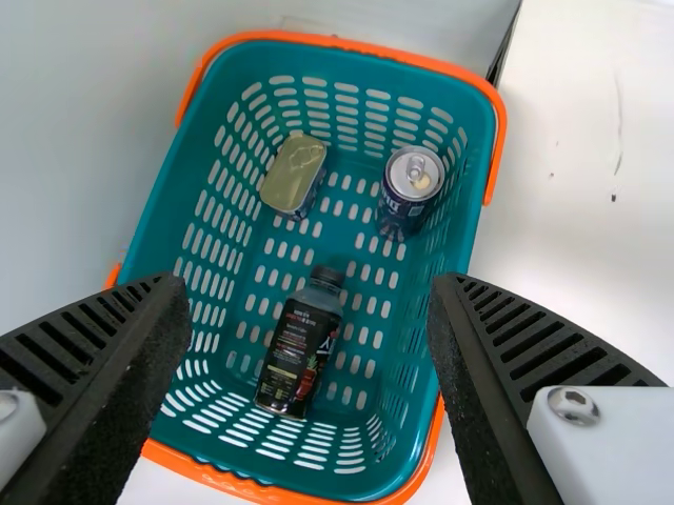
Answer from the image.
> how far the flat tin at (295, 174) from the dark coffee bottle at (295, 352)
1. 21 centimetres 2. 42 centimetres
1. 21 centimetres
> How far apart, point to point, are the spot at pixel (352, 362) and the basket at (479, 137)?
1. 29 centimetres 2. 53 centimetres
1. 29 centimetres
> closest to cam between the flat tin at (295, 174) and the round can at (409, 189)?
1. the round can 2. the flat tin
1. the round can
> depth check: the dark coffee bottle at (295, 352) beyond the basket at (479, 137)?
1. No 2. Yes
2. Yes
